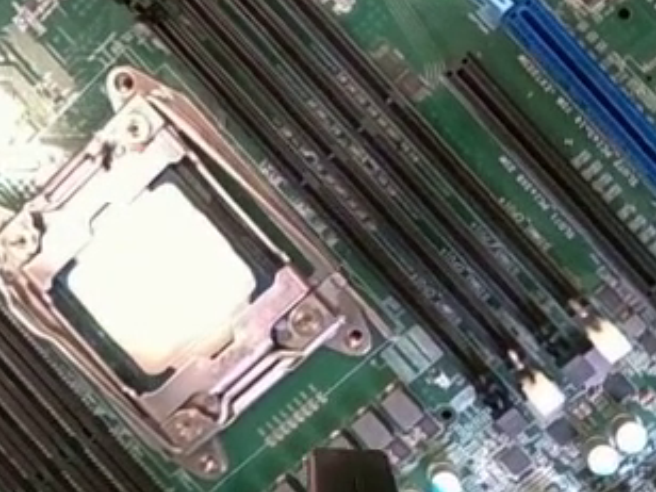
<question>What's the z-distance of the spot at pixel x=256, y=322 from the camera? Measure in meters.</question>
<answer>0.225</answer>
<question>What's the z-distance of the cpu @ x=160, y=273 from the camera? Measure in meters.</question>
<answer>0.225</answer>
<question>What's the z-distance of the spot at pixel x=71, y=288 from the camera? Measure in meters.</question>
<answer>0.231</answer>
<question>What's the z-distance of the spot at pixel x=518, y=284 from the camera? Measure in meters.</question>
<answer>0.222</answer>
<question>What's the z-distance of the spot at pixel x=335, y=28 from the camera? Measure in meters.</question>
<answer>0.216</answer>
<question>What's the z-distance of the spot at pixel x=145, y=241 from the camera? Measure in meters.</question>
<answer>0.225</answer>
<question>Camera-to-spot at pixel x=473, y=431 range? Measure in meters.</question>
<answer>0.230</answer>
